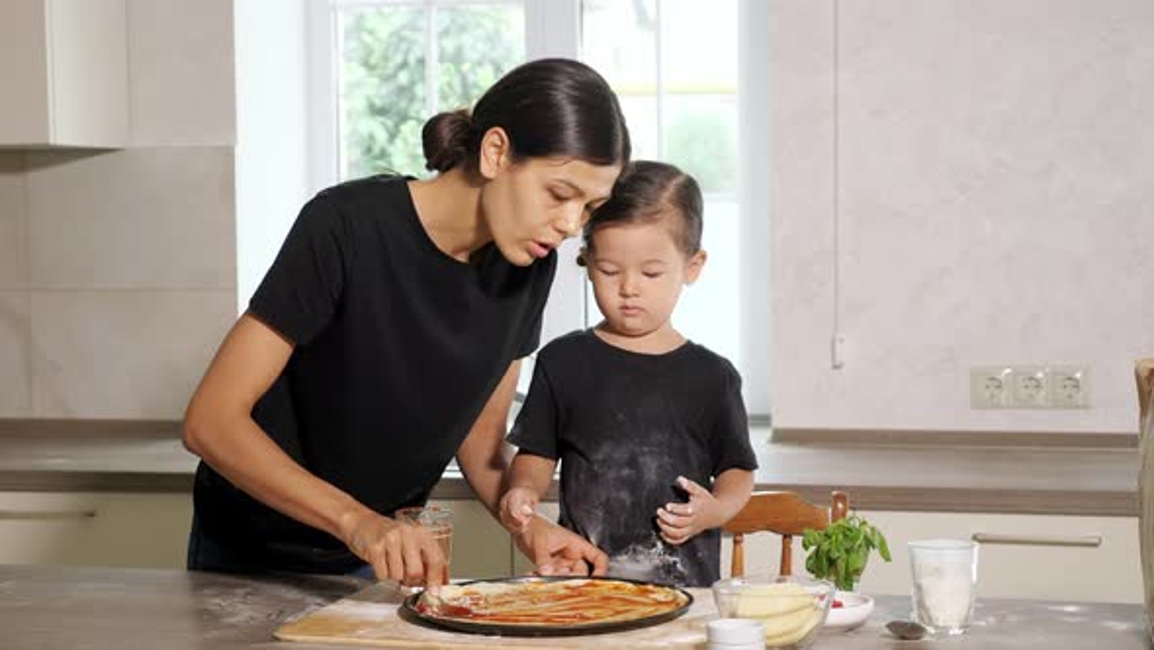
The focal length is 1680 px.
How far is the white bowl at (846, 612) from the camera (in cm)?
164.6
